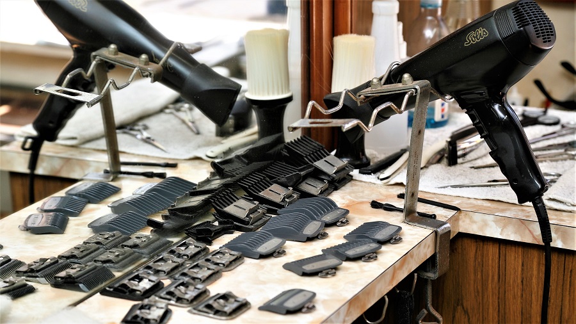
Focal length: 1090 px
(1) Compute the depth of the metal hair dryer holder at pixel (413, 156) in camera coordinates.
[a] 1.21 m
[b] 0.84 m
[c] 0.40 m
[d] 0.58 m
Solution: a
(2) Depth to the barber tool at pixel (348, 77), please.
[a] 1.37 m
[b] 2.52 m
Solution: a
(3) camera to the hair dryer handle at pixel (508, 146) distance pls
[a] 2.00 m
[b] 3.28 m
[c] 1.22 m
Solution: c
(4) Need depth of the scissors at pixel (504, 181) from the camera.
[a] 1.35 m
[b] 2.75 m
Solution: a
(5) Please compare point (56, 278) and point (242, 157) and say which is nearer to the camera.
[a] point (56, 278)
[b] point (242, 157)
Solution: a
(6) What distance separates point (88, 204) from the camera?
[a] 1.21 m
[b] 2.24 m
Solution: a
